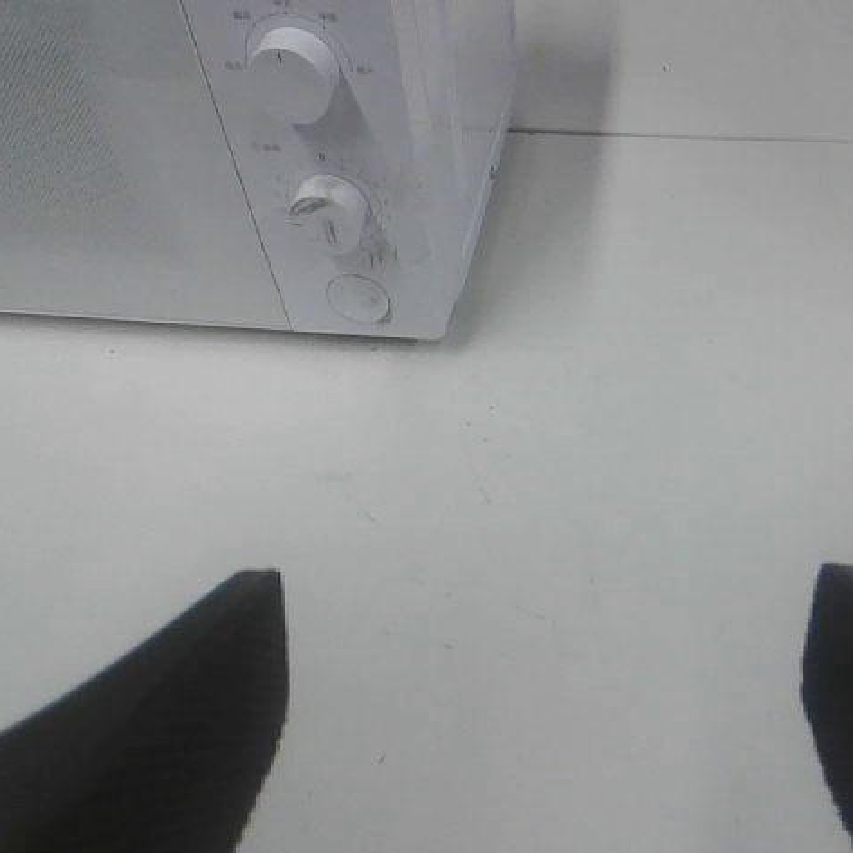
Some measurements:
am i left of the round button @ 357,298 nope
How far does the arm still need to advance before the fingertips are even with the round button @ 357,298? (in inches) ~15.3 in
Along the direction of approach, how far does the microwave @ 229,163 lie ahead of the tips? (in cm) ~35.6 cm
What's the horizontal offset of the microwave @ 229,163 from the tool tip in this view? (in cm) left: 14.6 cm
